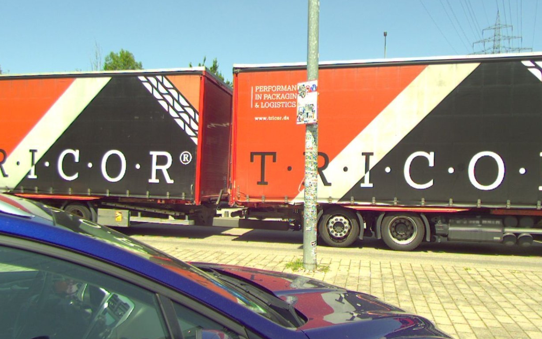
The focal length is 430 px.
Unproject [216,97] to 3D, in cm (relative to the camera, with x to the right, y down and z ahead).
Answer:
(-129, -159, 1012)

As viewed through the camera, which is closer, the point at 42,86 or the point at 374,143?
the point at 374,143

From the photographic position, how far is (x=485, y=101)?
30.0 feet

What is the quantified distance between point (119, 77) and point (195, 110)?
6.64 feet

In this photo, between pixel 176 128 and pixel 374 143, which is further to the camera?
pixel 176 128

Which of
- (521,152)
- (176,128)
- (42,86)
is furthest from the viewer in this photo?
(42,86)

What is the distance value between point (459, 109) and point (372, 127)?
5.81ft

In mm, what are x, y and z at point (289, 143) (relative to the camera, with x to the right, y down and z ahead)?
(414, -561, 9835)

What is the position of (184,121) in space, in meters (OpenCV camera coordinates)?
(-2.16, -1.13, 10.69)

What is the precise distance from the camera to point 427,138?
933 centimetres

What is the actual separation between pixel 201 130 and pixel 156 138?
1763 mm

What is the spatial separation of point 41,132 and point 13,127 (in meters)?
0.77

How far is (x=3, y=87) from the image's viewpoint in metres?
11.3

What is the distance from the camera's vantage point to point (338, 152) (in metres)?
9.63

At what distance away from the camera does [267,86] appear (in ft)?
32.7

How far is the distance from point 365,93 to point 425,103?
4.13 feet

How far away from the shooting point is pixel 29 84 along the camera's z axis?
11133 mm

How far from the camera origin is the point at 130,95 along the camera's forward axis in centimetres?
1062

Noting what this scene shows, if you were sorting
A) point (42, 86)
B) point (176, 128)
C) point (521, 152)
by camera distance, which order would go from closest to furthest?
point (521, 152) < point (176, 128) < point (42, 86)

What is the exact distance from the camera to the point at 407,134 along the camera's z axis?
9.36 meters

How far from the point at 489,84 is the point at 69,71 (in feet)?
32.0

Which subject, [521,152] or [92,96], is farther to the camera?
[92,96]

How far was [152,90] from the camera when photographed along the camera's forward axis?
1051cm
